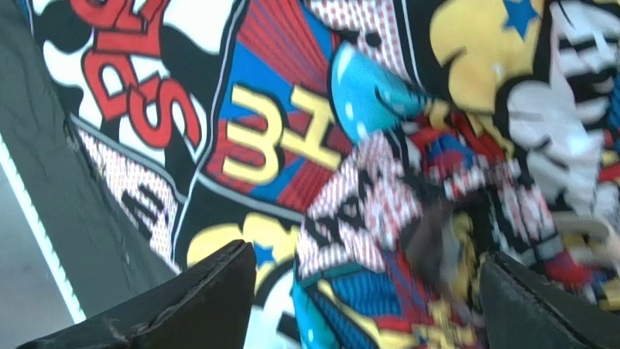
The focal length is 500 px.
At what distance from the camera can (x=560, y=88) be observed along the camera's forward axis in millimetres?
191

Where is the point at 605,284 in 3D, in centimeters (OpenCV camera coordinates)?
(12.3, 4.5, 19.1)

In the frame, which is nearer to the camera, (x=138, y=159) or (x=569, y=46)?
(x=569, y=46)

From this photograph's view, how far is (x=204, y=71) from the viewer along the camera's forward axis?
237mm

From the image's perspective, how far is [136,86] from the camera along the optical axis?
0.271 m

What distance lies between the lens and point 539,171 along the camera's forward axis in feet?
0.666

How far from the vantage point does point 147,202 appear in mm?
288

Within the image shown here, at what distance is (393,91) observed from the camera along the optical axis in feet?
0.672

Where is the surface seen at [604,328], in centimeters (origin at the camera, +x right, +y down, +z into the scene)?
(5.0, 2.6, 7.8)

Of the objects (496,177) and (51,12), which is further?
(51,12)

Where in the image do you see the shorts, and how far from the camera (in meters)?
(437,158), 0.198 meters

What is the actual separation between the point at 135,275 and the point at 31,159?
101 mm

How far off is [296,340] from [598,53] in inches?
7.73

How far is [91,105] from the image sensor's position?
288mm

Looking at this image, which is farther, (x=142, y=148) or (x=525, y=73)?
(x=142, y=148)

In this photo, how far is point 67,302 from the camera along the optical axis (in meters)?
0.349

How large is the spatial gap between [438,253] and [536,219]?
0.047m

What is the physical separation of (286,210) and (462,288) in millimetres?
97
